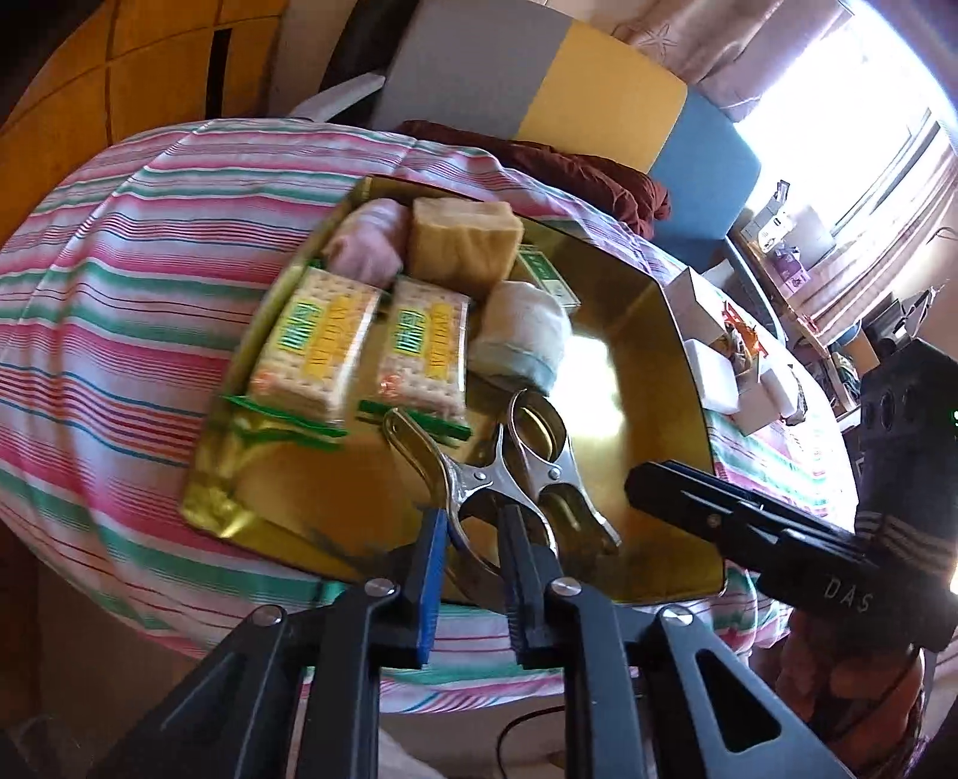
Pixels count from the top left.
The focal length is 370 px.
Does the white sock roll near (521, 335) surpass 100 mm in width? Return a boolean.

False

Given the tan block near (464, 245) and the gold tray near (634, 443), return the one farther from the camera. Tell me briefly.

My answer is the gold tray.

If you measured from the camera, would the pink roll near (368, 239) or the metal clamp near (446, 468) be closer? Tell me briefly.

The metal clamp is closest.

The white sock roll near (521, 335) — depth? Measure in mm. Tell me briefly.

That's 213 mm.

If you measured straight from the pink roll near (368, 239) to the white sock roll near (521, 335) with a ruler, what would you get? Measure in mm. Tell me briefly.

approx 115 mm

